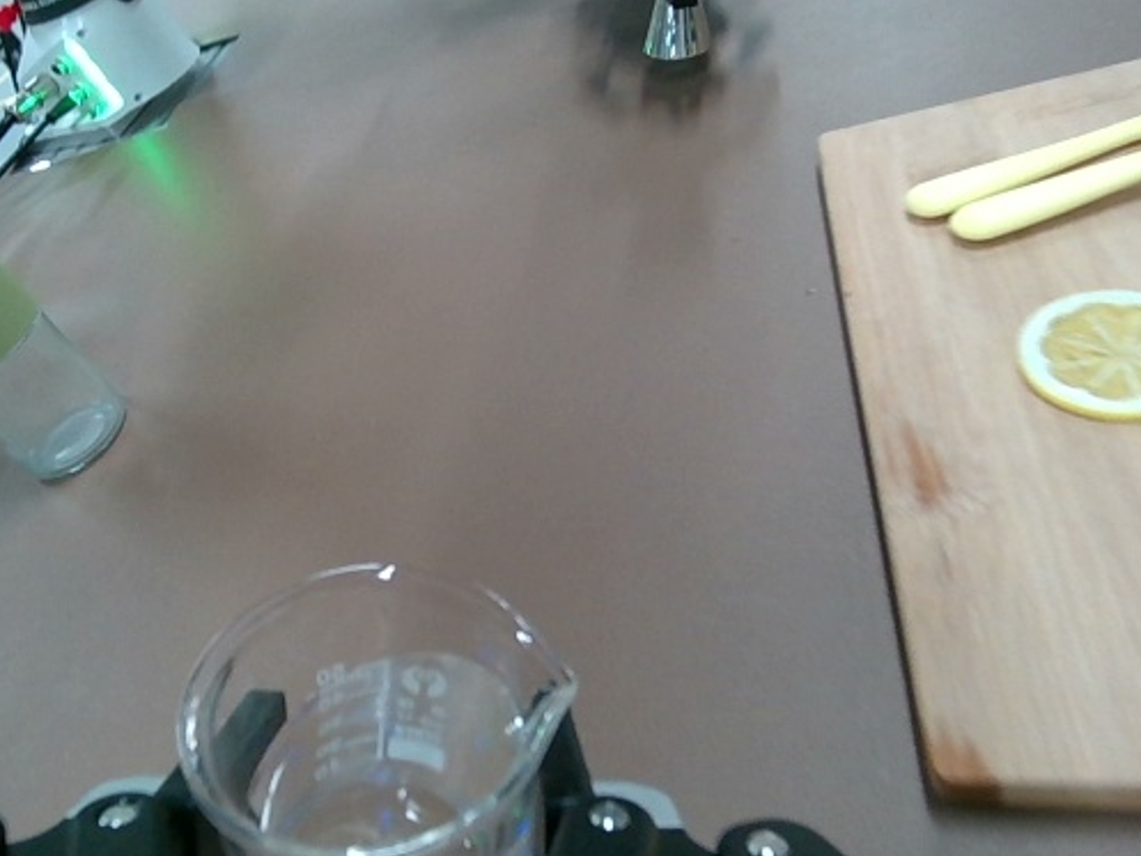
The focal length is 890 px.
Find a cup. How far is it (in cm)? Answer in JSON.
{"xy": [382, 827], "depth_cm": 14.6}
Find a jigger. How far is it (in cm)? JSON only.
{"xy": [678, 35], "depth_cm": 56.3}
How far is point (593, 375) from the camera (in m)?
0.420
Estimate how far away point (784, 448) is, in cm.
35.1
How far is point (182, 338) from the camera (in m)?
0.591
